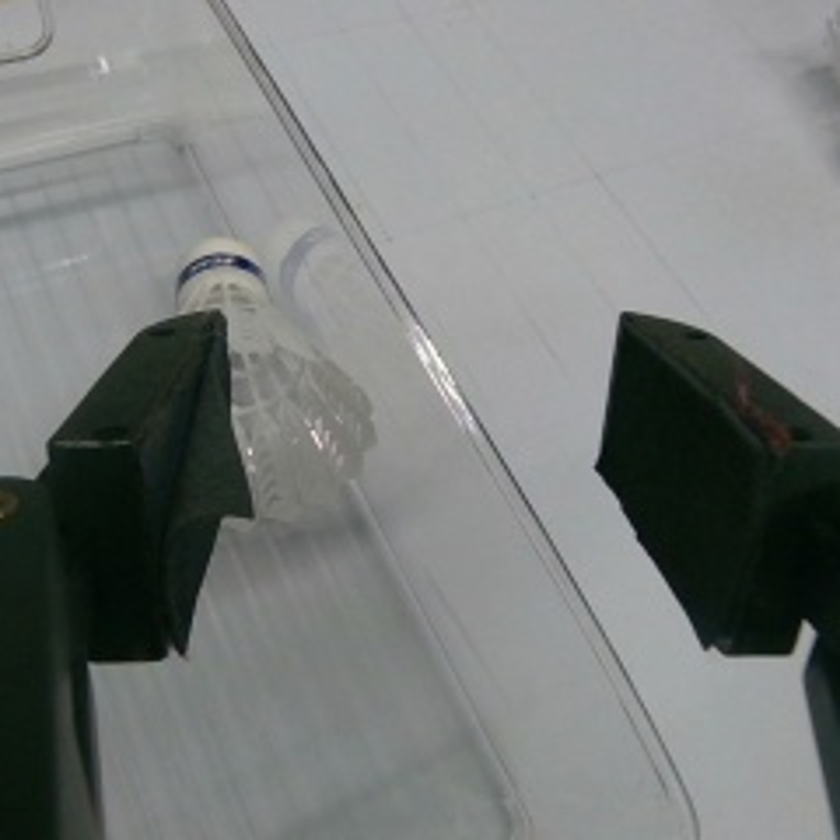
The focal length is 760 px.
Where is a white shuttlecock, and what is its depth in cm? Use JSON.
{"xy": [302, 411], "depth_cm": 18.1}
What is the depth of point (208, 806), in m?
0.174
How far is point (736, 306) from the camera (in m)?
0.271
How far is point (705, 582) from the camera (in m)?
0.089
